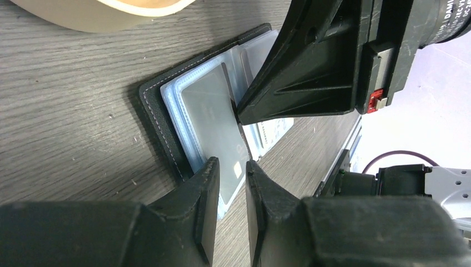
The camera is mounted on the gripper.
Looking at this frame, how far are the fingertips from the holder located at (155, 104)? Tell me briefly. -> About 58 mm from the holder located at (155, 104).
